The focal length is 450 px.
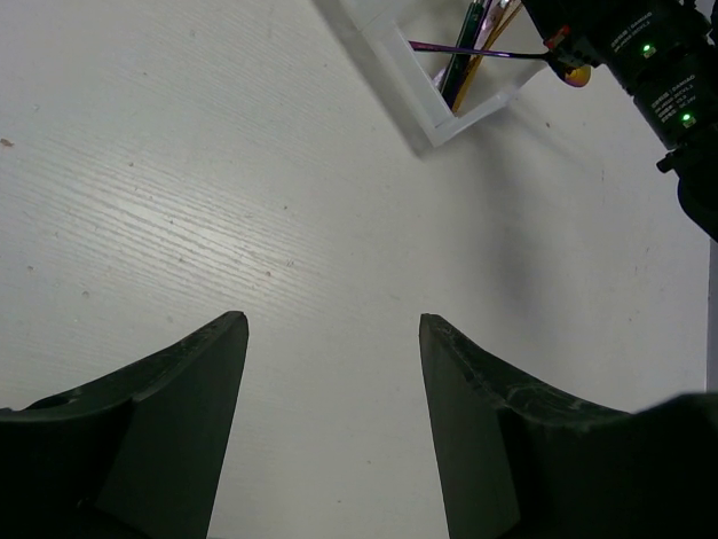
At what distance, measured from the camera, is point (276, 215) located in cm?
35.5

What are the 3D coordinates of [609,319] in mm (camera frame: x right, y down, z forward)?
(308, 61, 556)

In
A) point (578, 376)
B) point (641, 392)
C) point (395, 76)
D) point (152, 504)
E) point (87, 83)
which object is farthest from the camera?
point (641, 392)

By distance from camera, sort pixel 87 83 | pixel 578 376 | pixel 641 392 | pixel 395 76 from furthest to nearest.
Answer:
1. pixel 641 392
2. pixel 578 376
3. pixel 395 76
4. pixel 87 83

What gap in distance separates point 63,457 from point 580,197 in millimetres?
598

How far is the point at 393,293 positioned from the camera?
0.401 meters

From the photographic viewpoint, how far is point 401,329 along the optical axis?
15.77 inches

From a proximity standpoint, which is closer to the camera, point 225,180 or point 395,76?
point 225,180

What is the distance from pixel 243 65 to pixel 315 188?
0.112 m

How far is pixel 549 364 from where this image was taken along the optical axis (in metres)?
0.491

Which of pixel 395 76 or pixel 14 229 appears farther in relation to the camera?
pixel 395 76

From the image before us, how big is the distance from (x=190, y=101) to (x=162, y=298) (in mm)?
148

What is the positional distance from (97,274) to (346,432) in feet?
0.718

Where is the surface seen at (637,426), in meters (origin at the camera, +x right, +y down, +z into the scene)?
(0.026, 0.014, 0.041)

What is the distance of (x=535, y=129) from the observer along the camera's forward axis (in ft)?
1.736

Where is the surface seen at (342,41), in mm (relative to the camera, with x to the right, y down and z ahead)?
(-15, -207, 408)

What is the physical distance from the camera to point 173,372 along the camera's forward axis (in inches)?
3.64

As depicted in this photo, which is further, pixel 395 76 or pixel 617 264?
pixel 617 264

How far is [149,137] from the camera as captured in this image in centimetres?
31.4

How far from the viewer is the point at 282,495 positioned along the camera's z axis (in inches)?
13.00

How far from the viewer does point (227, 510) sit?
310 millimetres

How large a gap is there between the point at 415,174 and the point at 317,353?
19.3 cm

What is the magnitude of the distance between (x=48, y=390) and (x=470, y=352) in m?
0.275
